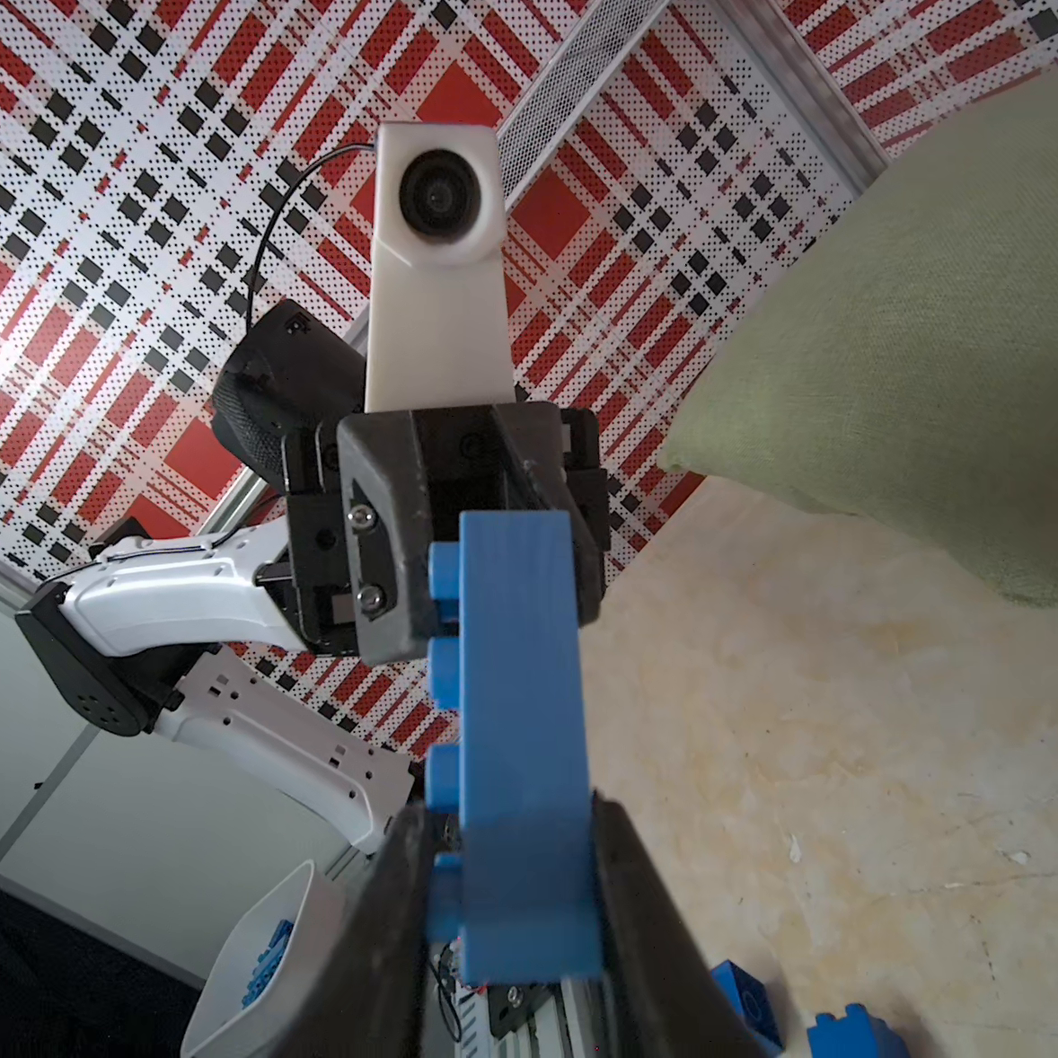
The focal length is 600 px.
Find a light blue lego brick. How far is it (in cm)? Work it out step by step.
Position in the image: (531, 910)
Edge pixels: (461, 748), (585, 744)
Size in the image = √((585 − 461)² + (748 − 744)²) = 124 px
Actual size ≈ 1.9 cm
Distance = focal length × actual size ÷ size in the image = 600 × 1.9 ÷ 124 = 9.2 cm
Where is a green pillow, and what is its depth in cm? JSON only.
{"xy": [968, 382], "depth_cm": 31.8}
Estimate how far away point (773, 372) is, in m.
0.487
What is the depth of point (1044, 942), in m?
0.267
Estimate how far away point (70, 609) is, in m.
0.394
